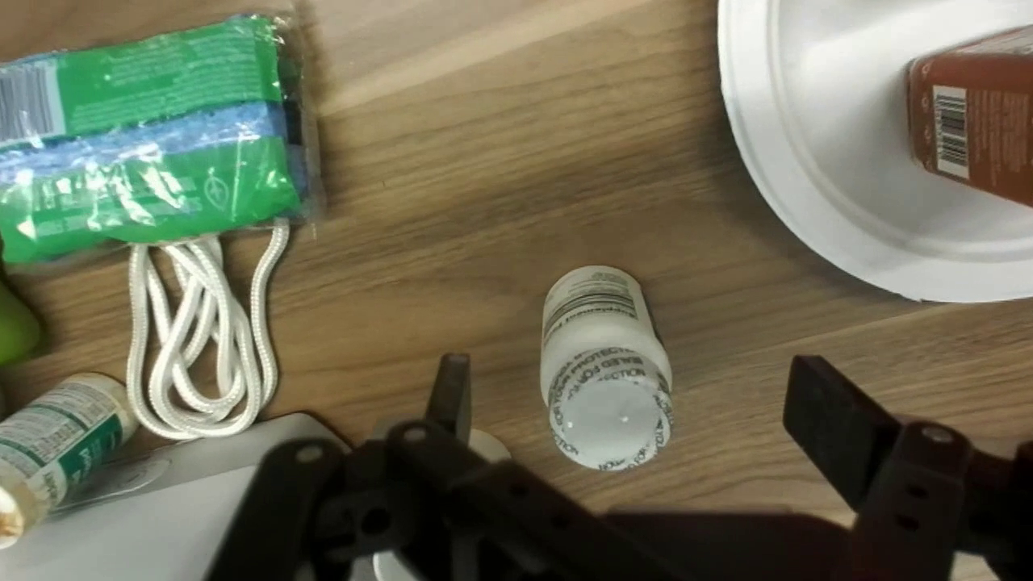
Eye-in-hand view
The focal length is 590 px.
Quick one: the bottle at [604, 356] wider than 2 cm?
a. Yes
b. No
a
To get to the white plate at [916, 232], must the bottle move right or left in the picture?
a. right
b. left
a
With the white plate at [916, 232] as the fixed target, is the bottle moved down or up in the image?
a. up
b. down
a
